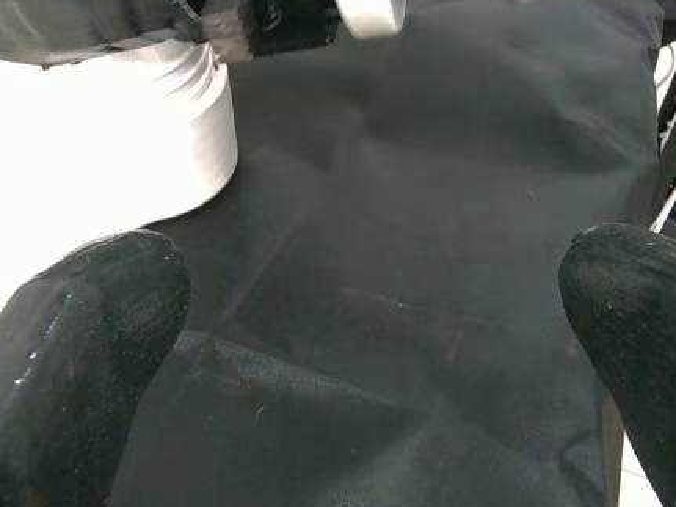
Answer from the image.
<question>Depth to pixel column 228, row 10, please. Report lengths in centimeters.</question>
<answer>11.3</answer>
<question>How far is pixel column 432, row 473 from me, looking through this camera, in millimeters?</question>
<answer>140</answer>
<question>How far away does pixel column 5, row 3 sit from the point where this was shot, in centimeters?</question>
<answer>12.1</answer>
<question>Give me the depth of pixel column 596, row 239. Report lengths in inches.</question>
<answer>3.7</answer>
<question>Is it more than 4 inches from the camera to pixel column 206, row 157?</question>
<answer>Yes</answer>
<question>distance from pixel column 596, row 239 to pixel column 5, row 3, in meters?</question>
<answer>0.117</answer>
